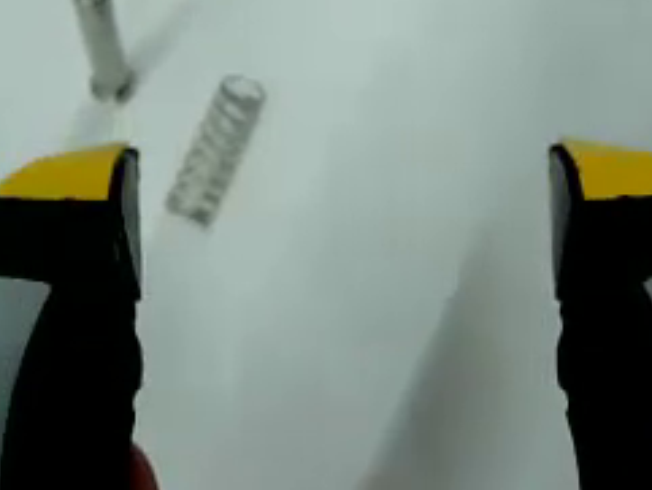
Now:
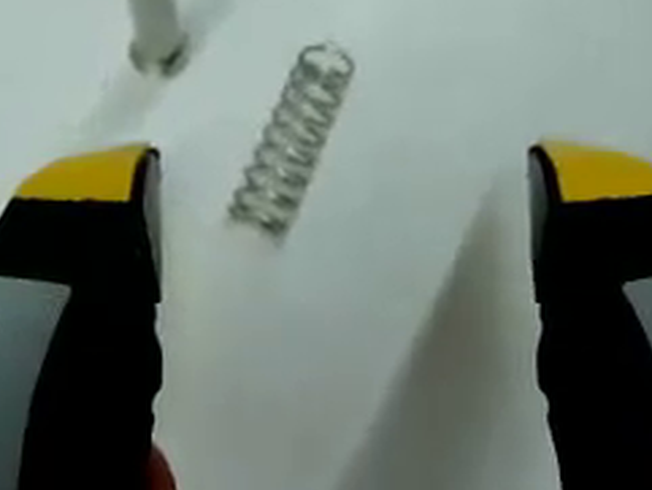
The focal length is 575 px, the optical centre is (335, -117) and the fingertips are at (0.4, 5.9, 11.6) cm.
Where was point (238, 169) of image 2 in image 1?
[172, 173]
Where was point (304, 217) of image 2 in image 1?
[226, 209]
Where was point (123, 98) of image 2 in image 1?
[88, 121]
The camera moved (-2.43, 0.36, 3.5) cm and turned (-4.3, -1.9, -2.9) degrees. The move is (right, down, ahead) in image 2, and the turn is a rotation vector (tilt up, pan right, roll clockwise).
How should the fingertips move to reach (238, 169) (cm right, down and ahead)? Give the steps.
In image 1: (172, 173)
Lens distortion: too large to triangulate
Depth: about 13.4 cm
Right of the camera: about -2.5 cm
Down from the camera: about 7.4 cm
Offset = (right, down, depth) - fingertips = (-2.5, 7.4, 13.4) - (0.4, 5.9, 11.6) = (-2.9, 1.5, 1.8) cm
Between the fingers? no
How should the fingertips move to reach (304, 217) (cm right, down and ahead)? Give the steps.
In image 1: (226, 209)
Lens distortion: too large to triangulate
Depth: about 12.8 cm
Right of the camera: about -0.8 cm
Down from the camera: about 8.5 cm
Offset = (right, down, depth) - fingertips = (-0.8, 8.5, 12.8) - (0.4, 5.9, 11.6) = (-1.2, 2.6, 1.2) cm
Between the fingers? no
